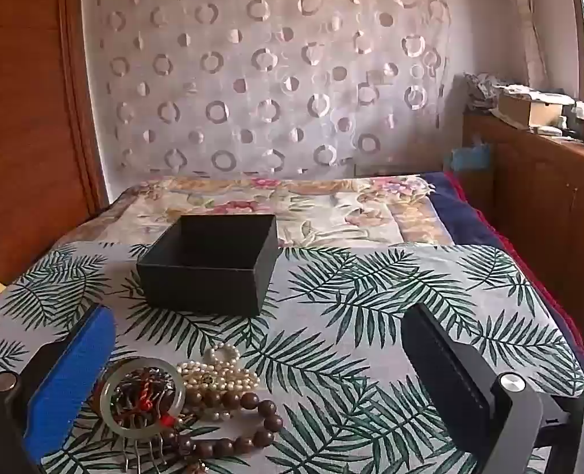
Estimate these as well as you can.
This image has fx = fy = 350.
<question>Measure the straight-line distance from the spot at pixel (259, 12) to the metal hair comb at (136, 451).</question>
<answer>Around 7.3 feet, point to point.</answer>
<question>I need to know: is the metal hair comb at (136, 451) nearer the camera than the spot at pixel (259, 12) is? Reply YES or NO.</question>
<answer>YES.</answer>
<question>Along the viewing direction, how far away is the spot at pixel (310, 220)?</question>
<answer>Depth: 4.0 feet.</answer>
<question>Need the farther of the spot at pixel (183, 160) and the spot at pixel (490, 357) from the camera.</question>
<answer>My answer is the spot at pixel (183, 160).</answer>
